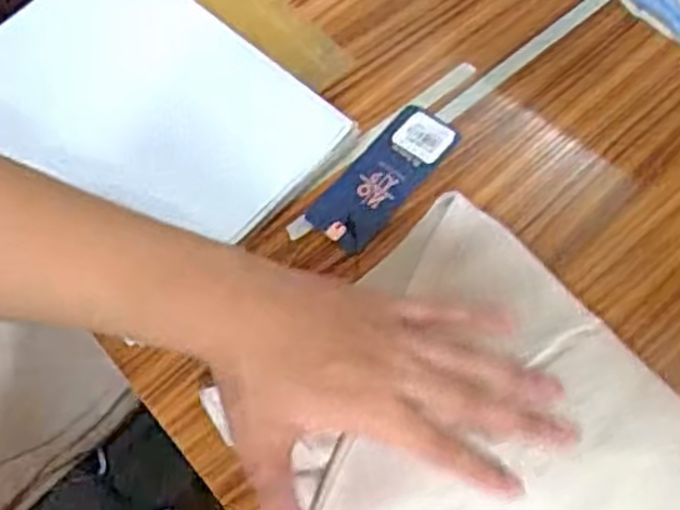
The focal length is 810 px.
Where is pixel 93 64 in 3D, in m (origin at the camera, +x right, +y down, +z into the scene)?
(-0.183, -0.141, 0.601)

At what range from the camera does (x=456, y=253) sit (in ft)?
1.68

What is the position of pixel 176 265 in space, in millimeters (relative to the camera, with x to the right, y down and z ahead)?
(-80, 5, 399)

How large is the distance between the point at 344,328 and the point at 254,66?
0.23 m

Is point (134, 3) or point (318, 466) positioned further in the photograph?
point (134, 3)

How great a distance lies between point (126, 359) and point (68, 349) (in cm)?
29.3

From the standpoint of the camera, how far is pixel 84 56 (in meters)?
0.60

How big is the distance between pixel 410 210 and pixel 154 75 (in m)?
0.21

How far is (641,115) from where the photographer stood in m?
0.56

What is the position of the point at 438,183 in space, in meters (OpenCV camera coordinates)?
(0.067, -0.049, 0.552)

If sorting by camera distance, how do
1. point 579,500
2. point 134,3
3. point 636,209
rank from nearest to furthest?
point 579,500 < point 636,209 < point 134,3

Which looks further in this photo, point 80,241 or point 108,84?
point 108,84

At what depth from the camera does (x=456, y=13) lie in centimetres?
61.3

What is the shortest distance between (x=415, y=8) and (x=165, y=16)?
7.34 inches

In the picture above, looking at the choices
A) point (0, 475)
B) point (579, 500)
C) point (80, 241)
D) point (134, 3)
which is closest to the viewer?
point (80, 241)

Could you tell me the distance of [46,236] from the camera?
37.9 cm

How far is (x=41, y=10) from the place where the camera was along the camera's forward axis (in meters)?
0.61

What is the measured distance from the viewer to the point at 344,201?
21.50 inches

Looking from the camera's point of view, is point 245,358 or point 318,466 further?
point 318,466

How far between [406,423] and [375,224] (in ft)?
0.56

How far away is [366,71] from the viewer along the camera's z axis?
1.956ft

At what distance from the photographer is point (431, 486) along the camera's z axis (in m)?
0.45

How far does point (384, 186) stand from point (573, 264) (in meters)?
0.13
